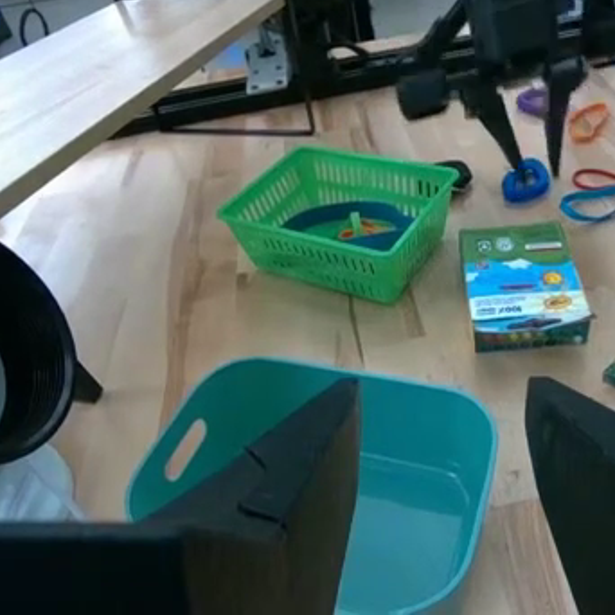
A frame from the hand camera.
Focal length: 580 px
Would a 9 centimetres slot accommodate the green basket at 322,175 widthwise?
no
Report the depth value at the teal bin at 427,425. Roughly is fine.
That's 29 centimetres.
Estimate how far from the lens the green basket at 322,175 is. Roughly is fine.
Close to 49 centimetres.
